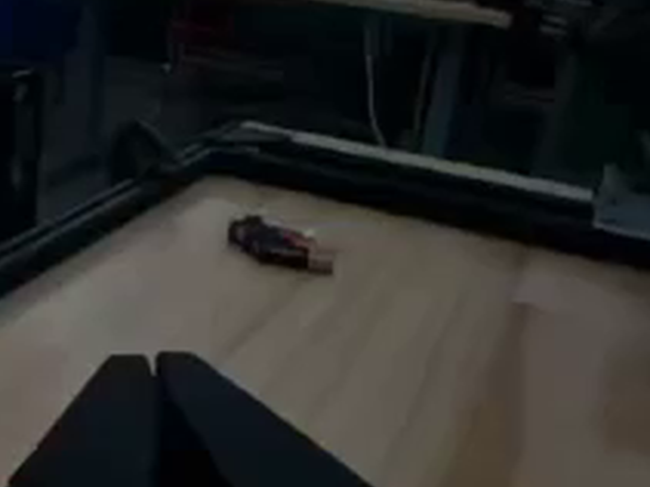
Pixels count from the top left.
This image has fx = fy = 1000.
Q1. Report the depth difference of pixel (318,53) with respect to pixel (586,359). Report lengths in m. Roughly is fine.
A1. Roughly 3.24 m.

